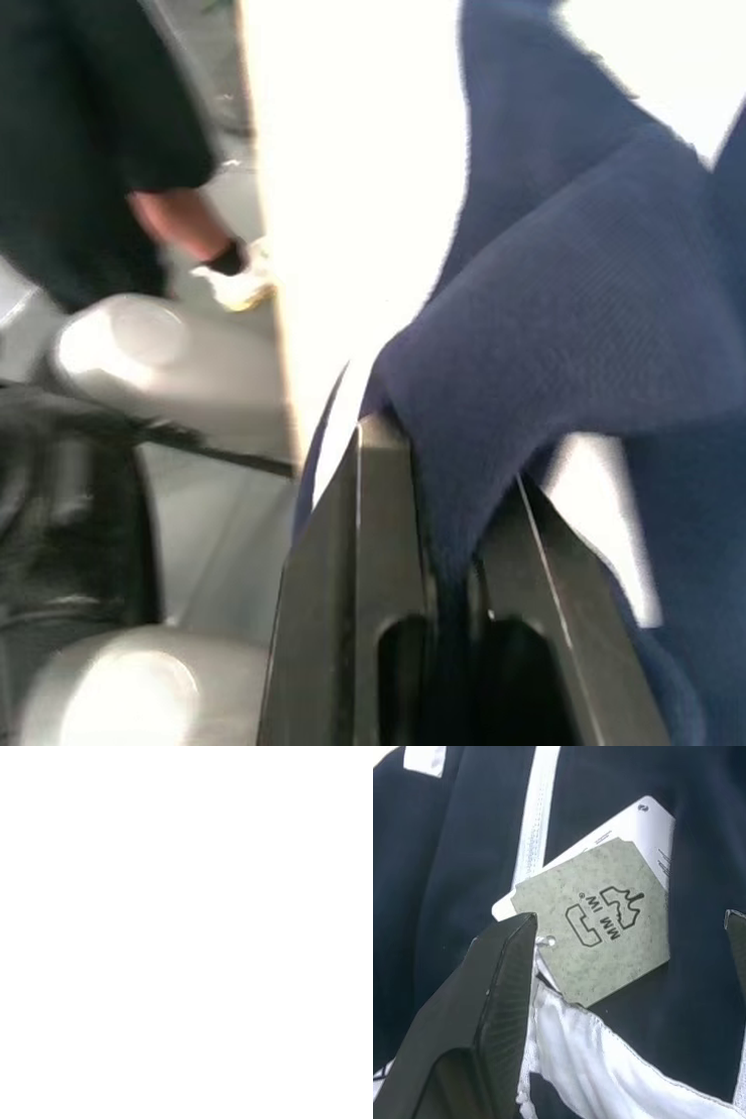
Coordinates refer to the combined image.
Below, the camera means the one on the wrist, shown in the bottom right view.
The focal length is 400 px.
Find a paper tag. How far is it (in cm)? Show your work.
Pixel: (594, 917)
Edge pixels: (542, 952), (661, 885)
Apparent size = √((661 - 542)² + (952 - 885)²) = 137 px
Actual size ≈ 6.1 cm
Depth = focal length · actual size / apparent size = 400 · 6.1 / 137 = 17.8 cm
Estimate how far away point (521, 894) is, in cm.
17.8
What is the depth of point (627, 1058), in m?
0.149
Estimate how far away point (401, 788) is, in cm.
21.3
